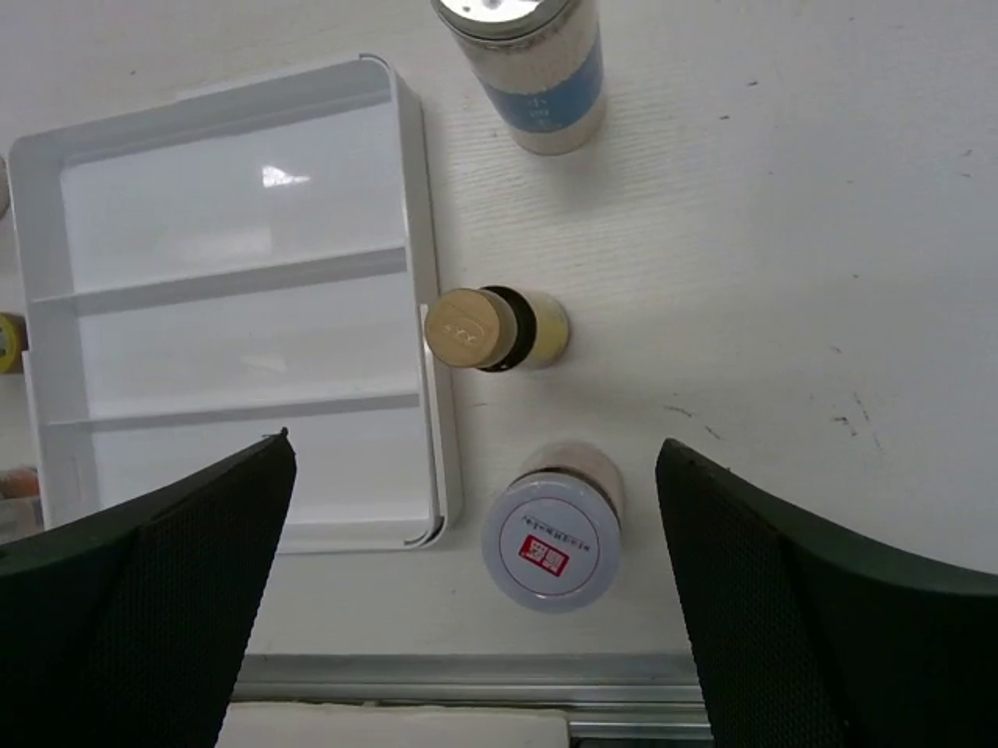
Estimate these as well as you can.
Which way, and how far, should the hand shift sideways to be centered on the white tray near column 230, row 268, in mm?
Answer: 166mm to the left.
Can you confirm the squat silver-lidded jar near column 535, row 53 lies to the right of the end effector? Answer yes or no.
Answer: Yes.
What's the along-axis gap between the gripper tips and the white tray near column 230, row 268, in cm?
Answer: 21.7cm.
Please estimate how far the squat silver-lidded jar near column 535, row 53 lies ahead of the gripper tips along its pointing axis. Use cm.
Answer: 15.5cm.
